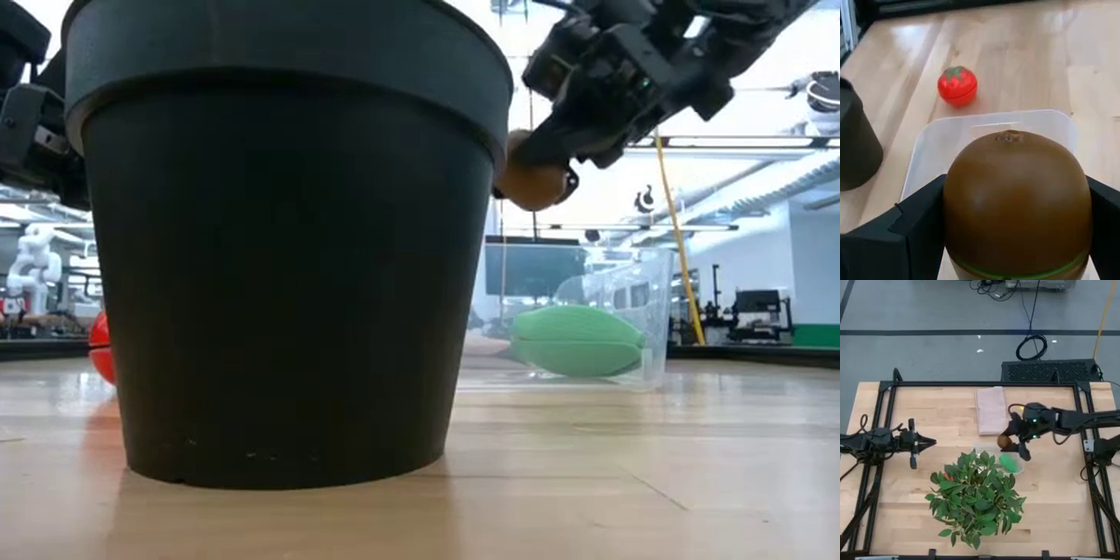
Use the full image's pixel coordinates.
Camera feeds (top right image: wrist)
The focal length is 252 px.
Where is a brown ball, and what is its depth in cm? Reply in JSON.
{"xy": [1015, 204], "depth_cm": 6.9}
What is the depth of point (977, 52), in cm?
43.3
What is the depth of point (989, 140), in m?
0.09
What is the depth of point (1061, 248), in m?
0.07
